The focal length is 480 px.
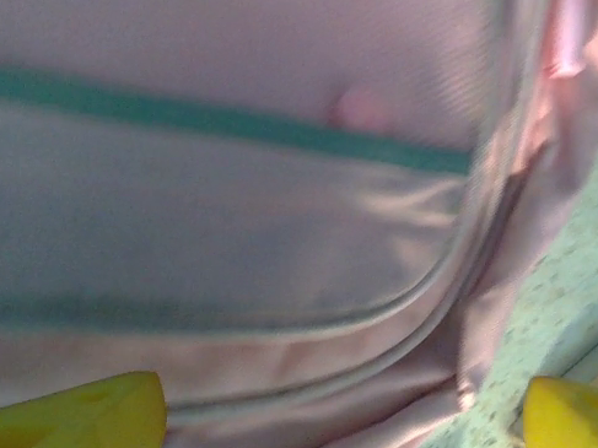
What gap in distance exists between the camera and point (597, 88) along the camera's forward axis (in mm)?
178

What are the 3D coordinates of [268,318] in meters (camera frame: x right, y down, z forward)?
(-0.008, 0.027, 0.136)

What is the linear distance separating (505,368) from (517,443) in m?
0.04

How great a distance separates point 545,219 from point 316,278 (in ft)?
0.29

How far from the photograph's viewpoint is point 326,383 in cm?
14.6

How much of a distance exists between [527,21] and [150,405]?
16.4 centimetres

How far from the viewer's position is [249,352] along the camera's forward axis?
0.452 feet

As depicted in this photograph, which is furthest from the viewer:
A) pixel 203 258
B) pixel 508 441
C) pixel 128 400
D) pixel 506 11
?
pixel 508 441

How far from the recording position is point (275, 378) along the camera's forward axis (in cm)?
14.2

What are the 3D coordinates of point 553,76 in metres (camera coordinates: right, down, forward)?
(0.096, -0.056, 0.172)

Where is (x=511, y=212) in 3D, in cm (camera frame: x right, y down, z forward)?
(7.6, -0.4, 16.6)

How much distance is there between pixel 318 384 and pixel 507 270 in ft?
0.24

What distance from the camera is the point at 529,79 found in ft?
0.54

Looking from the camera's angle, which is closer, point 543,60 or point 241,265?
point 241,265

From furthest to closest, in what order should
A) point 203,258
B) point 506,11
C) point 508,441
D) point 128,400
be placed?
point 508,441 → point 506,11 → point 203,258 → point 128,400

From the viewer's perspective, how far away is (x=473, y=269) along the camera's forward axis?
0.16 metres

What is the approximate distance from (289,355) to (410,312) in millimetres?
41

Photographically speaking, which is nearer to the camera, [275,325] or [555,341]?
[275,325]

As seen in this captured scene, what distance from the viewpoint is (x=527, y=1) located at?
15.7cm

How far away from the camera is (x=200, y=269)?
0.13m

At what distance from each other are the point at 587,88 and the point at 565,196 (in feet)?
0.16

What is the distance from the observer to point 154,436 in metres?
0.09
